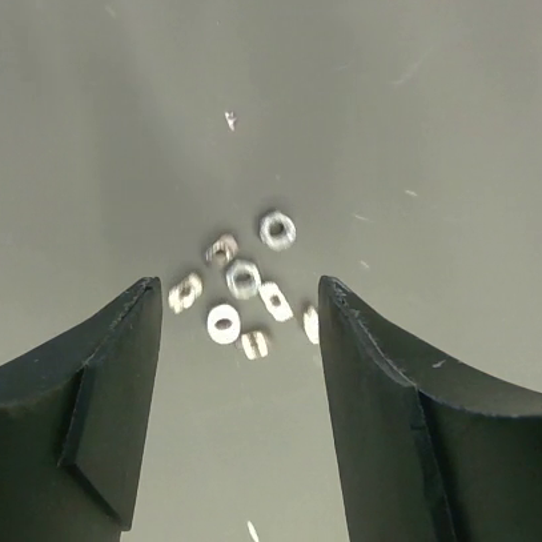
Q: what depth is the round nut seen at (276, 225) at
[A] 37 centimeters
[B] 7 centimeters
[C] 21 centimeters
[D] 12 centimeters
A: [C] 21 centimeters
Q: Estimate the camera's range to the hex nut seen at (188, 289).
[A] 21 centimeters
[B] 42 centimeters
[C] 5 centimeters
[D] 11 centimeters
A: [A] 21 centimeters
